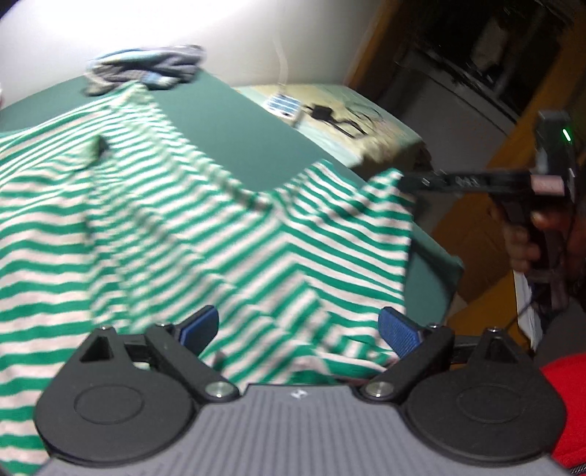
Q1. Does the spot at pixel (436,278) lie farther from the camera than the spot at pixel (189,269)?
A1. yes

Q2. Any idea how far the spot at pixel (436,278) is from the spot at pixel (172,95), in centimeters? Answer in a sentence.
A2. From the spot at pixel (436,278) to the spot at pixel (172,95) it is 49.5 centimeters.

Q3. distance camera the spot at pixel (410,97)
Report lengths in centimeters. Answer in a sentence.
A3. The distance between the lens and the spot at pixel (410,97) is 208.9 centimeters.

Q4. does the spot at pixel (363,323) exceed 50 centimeters in distance from the camera
A4. no

Q5. Determine whether the spot at pixel (172,95) or the spot at pixel (285,172) is closer to the camera. Answer in a sentence.
A5. Of the spot at pixel (172,95) and the spot at pixel (285,172), the lower depth value goes to the spot at pixel (285,172).

Q6. What's the distance to the spot at pixel (215,201) from the camera position, in centimeters? Answer in a sentence.
A6. The spot at pixel (215,201) is at a depth of 25.8 centimeters.

Q7. How far from the spot at pixel (363,323) is the spot at pixel (285,172), in centimeters? Answer in a sentence.
A7. The spot at pixel (285,172) and the spot at pixel (363,323) sit about 20.4 centimeters from each other.

